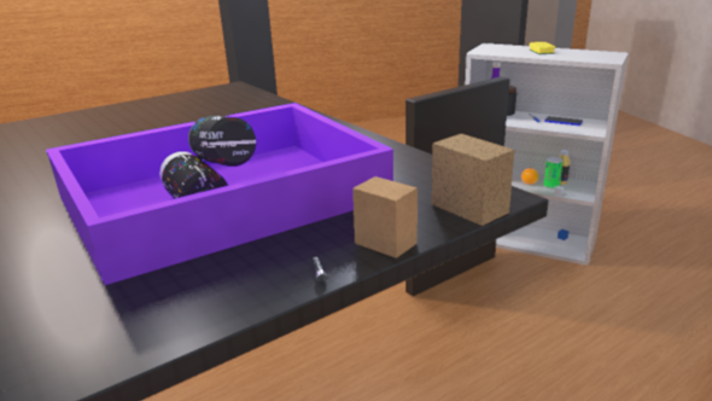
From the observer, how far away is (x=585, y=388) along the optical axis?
1799 millimetres

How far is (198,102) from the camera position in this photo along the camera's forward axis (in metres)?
1.388

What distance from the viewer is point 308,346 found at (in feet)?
6.736

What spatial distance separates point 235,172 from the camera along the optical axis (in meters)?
0.975

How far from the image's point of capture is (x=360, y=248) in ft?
2.411

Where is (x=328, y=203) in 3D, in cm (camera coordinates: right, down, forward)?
(-3.7, 0.4, 80.9)

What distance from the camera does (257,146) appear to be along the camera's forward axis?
3.424ft

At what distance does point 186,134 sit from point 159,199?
136 mm

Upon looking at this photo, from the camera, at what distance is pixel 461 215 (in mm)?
801

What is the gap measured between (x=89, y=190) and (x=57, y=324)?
350 millimetres

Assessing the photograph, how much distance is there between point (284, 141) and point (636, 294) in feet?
5.794

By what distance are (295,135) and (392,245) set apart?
43.3 cm

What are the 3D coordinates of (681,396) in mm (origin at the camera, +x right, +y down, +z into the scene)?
(995, 600, 1746)

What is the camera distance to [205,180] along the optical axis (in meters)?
0.796
